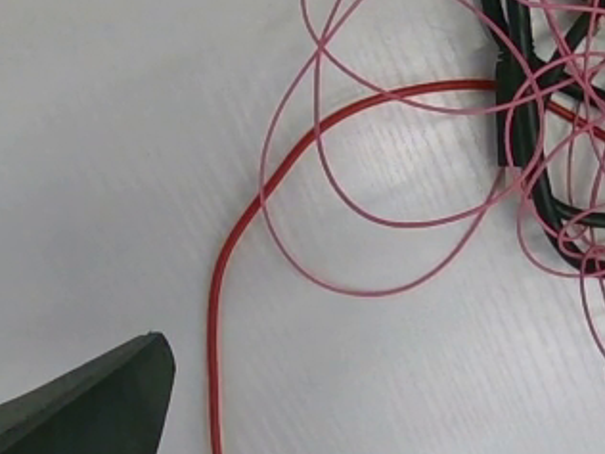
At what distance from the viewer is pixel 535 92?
0.232 metres

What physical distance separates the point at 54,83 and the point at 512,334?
6.81 inches

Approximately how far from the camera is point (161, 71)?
0.818 ft

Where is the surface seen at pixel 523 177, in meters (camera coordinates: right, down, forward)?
(0.074, -0.017, 0.245)

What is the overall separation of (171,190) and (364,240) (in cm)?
6.6

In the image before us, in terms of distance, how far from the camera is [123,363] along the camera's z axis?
0.129 metres

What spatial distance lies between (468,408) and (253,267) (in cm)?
9.1

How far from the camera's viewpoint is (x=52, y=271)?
256mm

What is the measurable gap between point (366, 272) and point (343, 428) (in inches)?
2.20

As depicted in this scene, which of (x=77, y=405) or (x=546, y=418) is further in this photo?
(x=546, y=418)

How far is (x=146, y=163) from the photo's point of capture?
0.828 feet

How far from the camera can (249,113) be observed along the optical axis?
0.822ft

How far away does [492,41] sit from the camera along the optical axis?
0.247 meters

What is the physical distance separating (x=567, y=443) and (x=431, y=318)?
71mm

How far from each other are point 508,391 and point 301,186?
0.103 m

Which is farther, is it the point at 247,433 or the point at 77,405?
the point at 247,433

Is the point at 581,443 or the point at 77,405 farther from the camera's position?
the point at 581,443

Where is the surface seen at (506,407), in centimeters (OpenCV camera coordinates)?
(7.3, 6.5, 26.1)

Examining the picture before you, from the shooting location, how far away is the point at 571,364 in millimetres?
260

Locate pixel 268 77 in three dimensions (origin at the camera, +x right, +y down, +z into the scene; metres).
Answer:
(-0.010, -0.048, 0.250)

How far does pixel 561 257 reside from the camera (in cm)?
24.4
